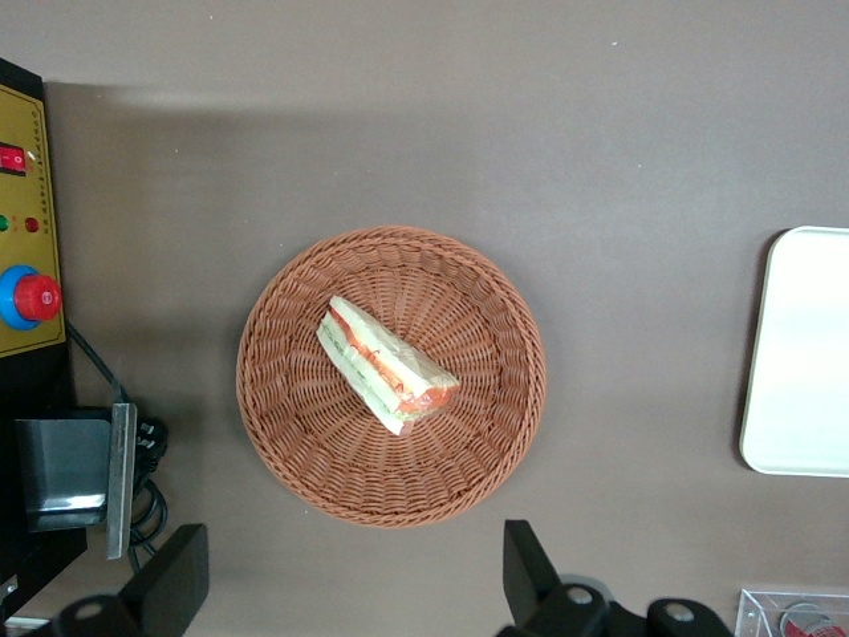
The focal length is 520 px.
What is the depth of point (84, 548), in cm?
52.8
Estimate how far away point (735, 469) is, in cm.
56.2
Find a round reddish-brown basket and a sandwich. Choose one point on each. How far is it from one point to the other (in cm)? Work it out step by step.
Round reddish-brown basket: pixel (279, 398), depth: about 50.7 cm
Sandwich: pixel (385, 365), depth: about 45.1 cm
Gap in the image plane: about 11.6 cm
Depth gap = 50.7 - 45.1 = 5.6 cm
Straight-line distance = sqrt(gap in the image plane^2 + depth gap^2) = sqrt(11.6^2 + 5.6^2) = 12.9 cm
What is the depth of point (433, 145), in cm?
51.7
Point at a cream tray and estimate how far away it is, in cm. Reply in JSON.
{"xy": [801, 358], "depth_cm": 55.0}
